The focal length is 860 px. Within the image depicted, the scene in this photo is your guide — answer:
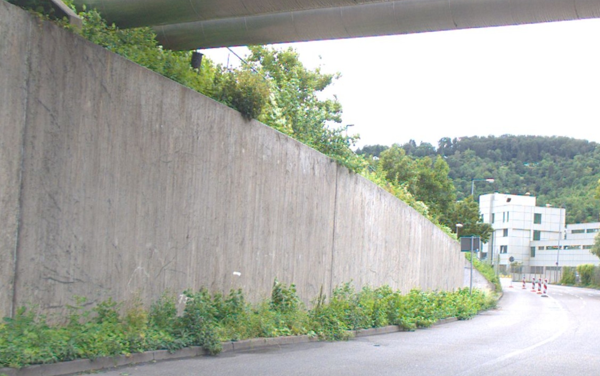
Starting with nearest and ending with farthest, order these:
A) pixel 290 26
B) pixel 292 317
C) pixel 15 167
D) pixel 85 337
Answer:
pixel 85 337, pixel 15 167, pixel 290 26, pixel 292 317

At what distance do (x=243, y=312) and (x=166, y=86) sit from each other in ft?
12.3

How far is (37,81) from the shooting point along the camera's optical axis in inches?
446

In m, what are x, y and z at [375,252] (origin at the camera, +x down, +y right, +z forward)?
(1.65, 2.03, 23.22)

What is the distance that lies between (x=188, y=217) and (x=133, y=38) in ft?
11.0

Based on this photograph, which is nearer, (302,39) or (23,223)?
(23,223)

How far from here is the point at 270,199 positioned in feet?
55.5

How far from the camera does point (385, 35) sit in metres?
14.2

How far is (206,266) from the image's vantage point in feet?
48.7

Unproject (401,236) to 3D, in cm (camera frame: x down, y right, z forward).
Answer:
(139, 309, 2602)

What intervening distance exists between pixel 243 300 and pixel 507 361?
458 cm

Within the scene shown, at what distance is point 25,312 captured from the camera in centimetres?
1065

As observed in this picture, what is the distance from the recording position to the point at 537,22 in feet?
42.0

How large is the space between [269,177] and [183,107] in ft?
10.3

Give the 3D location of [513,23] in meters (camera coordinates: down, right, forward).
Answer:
(-2.38, 3.23, 12.95)

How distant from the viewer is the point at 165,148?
45.3 feet

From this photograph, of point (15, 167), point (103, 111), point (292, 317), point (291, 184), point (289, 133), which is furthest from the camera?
point (289, 133)

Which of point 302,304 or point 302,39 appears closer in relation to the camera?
point 302,39

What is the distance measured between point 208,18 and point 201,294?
4.36 metres

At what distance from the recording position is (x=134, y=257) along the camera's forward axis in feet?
42.9

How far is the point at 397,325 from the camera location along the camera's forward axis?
65.2 ft

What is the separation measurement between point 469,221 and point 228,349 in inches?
2507

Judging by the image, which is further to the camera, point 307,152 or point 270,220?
point 307,152
